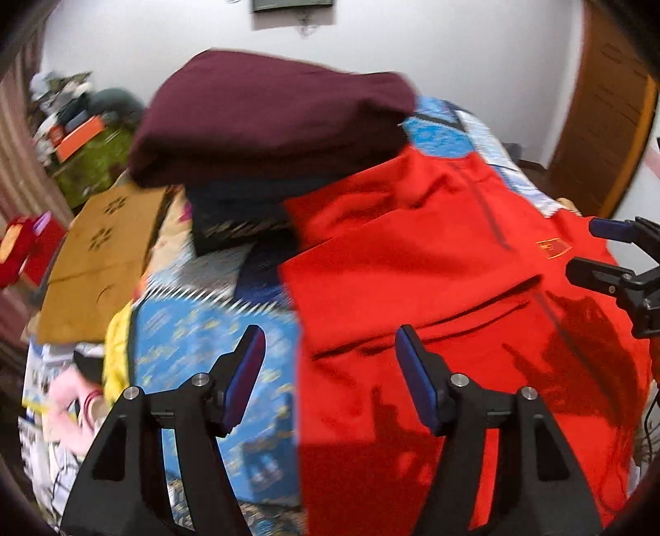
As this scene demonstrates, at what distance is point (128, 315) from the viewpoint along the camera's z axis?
0.719 feet

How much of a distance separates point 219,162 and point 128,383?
252 millimetres

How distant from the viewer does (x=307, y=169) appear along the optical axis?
0.669 feet

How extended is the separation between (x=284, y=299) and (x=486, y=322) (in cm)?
20.8

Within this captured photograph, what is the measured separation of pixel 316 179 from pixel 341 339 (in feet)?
0.467

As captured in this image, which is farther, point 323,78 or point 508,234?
point 508,234

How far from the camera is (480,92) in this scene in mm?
1112

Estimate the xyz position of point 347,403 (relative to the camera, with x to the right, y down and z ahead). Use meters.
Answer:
(0.014, 0.110, 0.183)

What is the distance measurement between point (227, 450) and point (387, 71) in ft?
5.155

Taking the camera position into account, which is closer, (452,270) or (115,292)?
(452,270)

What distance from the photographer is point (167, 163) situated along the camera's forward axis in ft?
0.503

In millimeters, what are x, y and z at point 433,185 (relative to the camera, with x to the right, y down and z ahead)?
(139, -110, 307)

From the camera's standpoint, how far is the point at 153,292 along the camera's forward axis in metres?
0.238

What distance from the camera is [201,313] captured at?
23.0 cm

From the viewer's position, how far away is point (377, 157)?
0.234 meters

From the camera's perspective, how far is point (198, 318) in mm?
227

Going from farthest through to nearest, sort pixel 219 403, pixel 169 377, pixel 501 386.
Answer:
1. pixel 169 377
2. pixel 501 386
3. pixel 219 403

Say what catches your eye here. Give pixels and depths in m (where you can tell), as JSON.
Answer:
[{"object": "maroon folded garment", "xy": [268, 120], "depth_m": 0.164}, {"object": "large red zip jacket", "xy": [412, 297], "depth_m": 0.223}, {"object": "brown cardboard sheet", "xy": [98, 259]}, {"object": "blue patterned bedspread", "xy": [198, 330], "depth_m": 0.220}, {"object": "wooden door", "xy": [602, 123]}]
